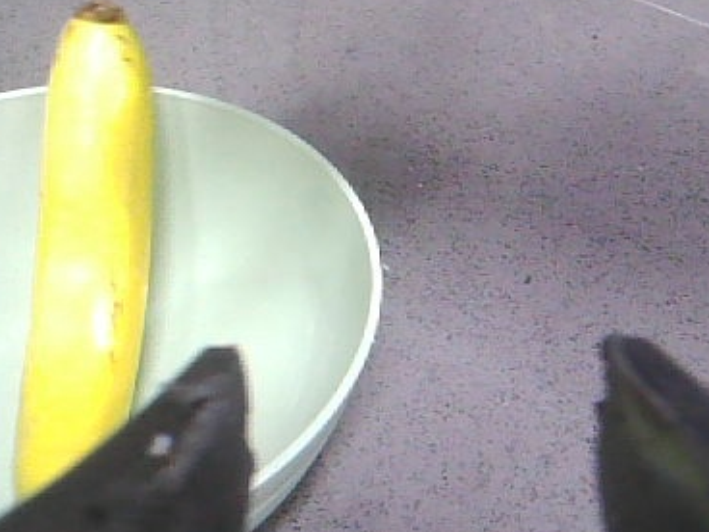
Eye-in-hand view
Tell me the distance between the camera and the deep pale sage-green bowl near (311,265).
36.3 cm
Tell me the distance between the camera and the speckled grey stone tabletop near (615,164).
51.0 cm
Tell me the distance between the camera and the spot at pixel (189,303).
39.7 cm
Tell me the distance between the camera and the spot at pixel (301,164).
35.4 cm
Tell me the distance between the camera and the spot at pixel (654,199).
49.3 cm
